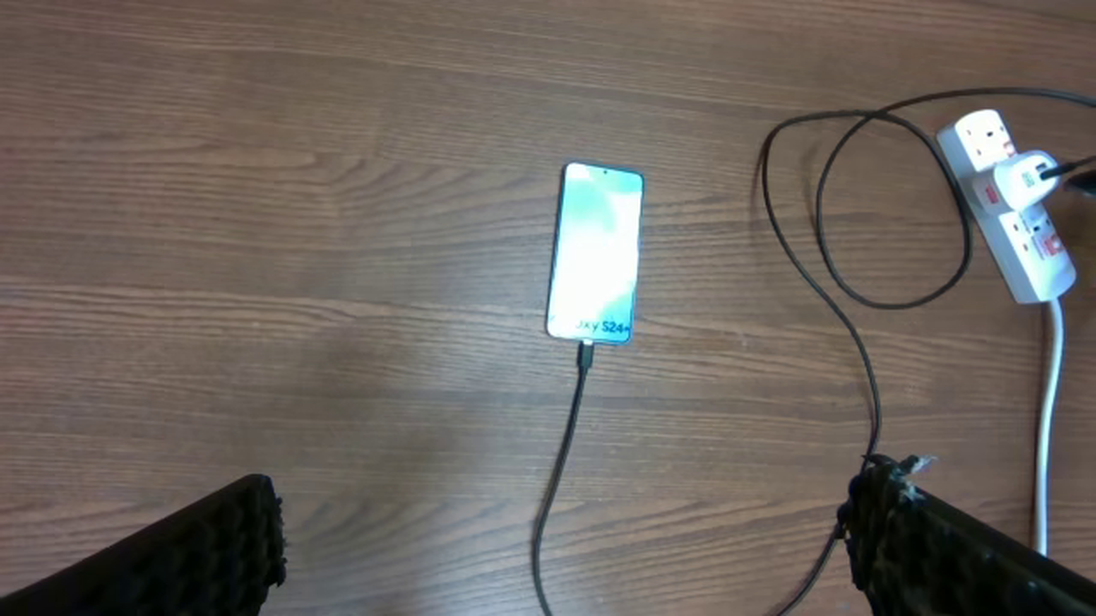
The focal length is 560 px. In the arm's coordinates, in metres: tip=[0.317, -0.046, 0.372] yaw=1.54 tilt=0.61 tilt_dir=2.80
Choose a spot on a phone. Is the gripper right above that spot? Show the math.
Phone: at (595, 266)
Going straight down, the gripper lands at: (449, 402)
Offset right in the image ~ 0.121 m
Offset up in the image ~ 0.120 m
Image right, in the arm's axes = (cos(yaw), sin(yaw)) = (cos(1.54), sin(1.54)) = (0.031, 1.000)
Image up, in the arm's axes = (-sin(yaw), cos(yaw)) = (-1.000, 0.031)
Move = offset right * image right + offset up * image up = 0.121 * (0.031, 1.000) + 0.120 * (-1.000, 0.031) = (-0.116, 0.125) m
New position = tip + move = (0.317, -0.046) + (-0.116, 0.125) = (0.201, 0.079) m
Distance to move = sqrt((-0.116)**2 + 0.125**2) = 0.171 m
Lined up (within 0.02 m)? 0.171 >= 0.02, so no
